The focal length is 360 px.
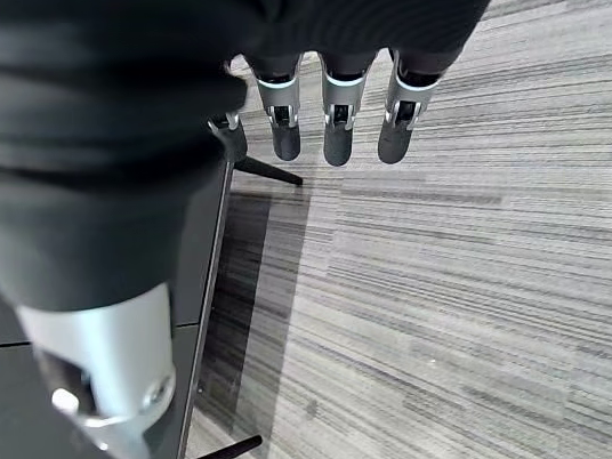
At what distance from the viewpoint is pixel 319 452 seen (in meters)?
0.788

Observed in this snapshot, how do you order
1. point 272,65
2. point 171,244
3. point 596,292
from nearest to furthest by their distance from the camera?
1. point 171,244
2. point 272,65
3. point 596,292

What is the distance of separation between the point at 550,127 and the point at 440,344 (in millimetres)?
402

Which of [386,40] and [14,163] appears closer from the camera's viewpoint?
[14,163]

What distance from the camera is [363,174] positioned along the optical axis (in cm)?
79.5

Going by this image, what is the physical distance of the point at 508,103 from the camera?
616 mm

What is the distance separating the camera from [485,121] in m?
0.636

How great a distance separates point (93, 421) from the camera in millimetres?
79

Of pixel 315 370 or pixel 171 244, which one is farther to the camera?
pixel 315 370

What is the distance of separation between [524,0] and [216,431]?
1.237 metres

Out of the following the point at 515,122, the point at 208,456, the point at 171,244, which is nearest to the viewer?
the point at 171,244

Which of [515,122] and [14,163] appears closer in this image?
[14,163]

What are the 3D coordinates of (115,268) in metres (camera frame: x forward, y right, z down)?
(0.070, -0.037, 0.008)

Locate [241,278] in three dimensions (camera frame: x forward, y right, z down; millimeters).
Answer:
(1036, -188, 141)

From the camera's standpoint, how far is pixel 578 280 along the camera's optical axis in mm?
521

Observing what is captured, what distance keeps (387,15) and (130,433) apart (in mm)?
110

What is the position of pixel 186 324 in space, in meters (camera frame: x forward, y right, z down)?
(0.684, -0.229, 0.183)

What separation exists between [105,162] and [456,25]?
0.263 feet

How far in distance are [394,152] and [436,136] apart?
1.872 feet

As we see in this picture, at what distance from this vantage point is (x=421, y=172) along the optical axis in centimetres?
70.2

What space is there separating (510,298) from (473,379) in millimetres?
152

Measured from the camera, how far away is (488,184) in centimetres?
62.0

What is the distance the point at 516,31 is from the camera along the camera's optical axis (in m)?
0.621
